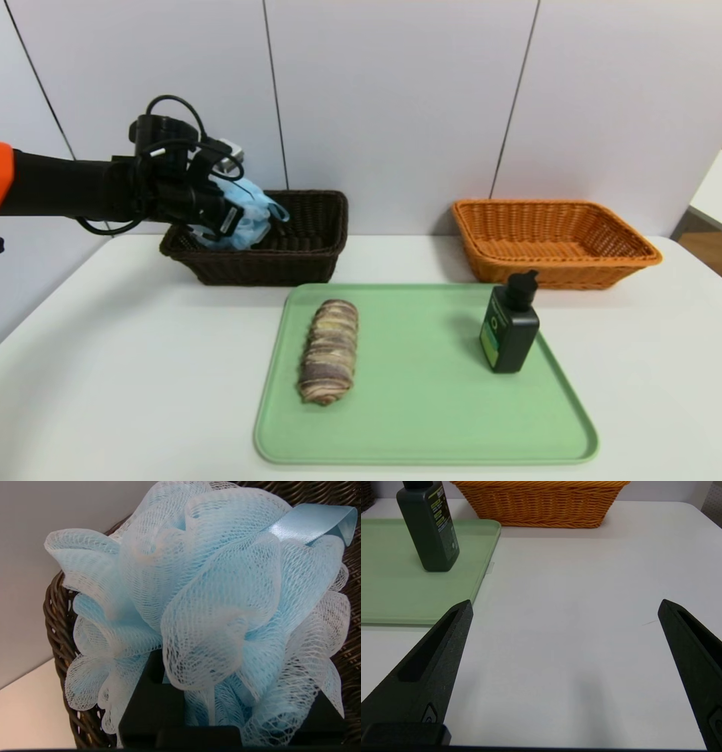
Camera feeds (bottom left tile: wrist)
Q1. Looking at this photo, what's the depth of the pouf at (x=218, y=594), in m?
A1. I'd estimate 0.099 meters.

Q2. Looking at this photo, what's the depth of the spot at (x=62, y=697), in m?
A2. I'd estimate 0.283 meters.

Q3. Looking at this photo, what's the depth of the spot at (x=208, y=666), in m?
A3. I'd estimate 0.100 meters.

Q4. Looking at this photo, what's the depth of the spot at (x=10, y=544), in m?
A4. I'd estimate 0.157 meters.

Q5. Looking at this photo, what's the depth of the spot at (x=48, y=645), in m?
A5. I'd estimate 0.276 meters.

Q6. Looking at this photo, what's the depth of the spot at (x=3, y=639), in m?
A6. I'd estimate 0.236 meters.

